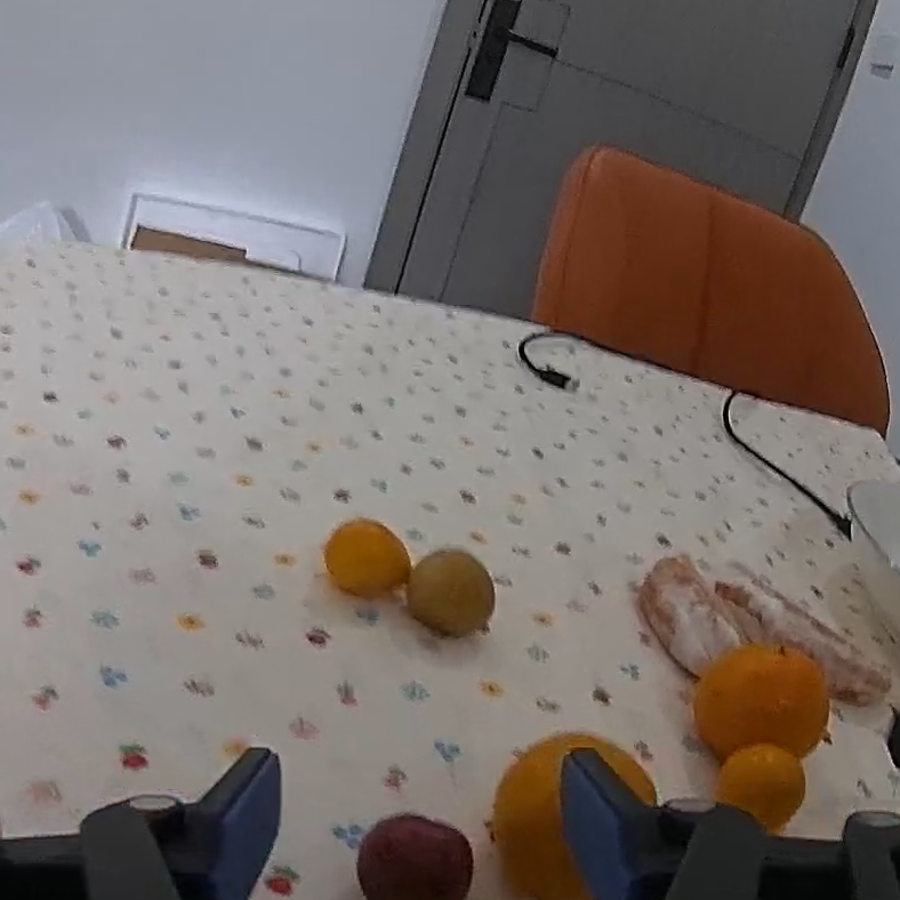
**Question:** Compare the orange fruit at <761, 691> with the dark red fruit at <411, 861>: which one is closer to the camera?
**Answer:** dark red fruit

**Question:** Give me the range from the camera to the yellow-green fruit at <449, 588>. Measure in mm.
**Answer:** 262

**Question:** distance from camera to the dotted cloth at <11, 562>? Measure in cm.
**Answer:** 23.6

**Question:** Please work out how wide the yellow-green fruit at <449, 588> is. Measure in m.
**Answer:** 0.028

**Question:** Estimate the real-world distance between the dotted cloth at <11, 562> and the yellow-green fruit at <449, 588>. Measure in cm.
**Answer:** 13.5

